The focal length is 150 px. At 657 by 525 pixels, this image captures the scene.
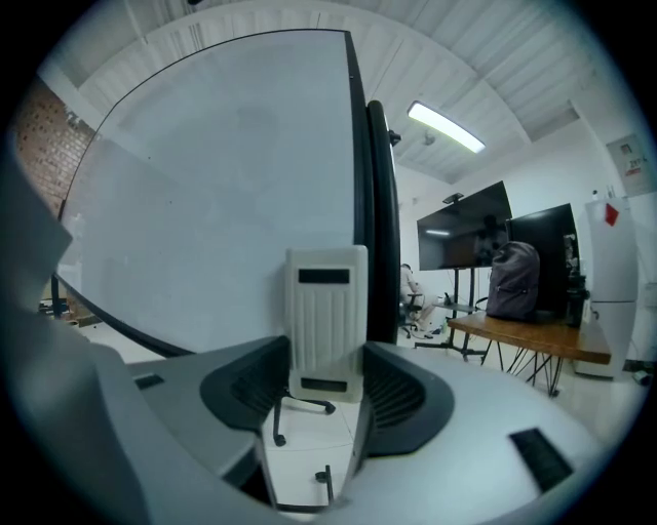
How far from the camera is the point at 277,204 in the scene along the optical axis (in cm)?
13.5

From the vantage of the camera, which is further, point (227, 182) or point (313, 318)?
point (227, 182)

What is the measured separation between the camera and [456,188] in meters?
2.410

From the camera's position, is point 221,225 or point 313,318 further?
point 221,225

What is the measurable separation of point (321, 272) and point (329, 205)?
0.232ft

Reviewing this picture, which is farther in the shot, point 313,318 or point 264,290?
point 264,290

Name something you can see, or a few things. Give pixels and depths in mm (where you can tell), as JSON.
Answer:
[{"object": "wooden table", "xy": [534, 335]}, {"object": "dark screen", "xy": [462, 241], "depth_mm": 1286}, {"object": "backpack", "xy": [510, 280]}]

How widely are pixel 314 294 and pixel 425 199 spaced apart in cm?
405.8

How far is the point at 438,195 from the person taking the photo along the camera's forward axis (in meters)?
2.798

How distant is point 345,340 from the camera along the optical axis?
89 mm

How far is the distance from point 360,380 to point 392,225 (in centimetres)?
12.4

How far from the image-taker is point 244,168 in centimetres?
13.8

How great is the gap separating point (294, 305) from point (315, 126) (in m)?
0.188

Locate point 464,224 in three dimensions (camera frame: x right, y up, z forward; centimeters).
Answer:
(145.3, 35.4, 125.8)

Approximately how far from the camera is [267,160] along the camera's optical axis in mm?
139

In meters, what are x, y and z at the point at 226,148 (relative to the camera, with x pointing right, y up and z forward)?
(-0.115, 0.129, 0.141)

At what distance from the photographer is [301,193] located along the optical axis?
136 mm

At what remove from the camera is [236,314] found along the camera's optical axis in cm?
12.5
